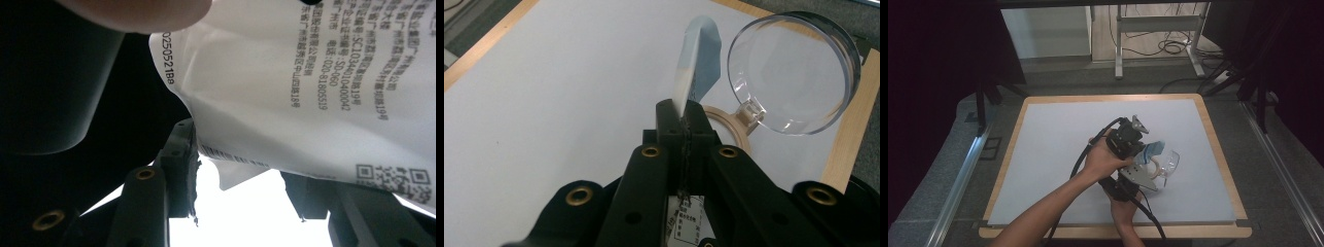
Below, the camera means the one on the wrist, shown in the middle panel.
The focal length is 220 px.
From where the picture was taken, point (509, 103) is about 32 cm away.
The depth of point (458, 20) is 135 cm.
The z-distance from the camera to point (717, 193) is 7 cm.
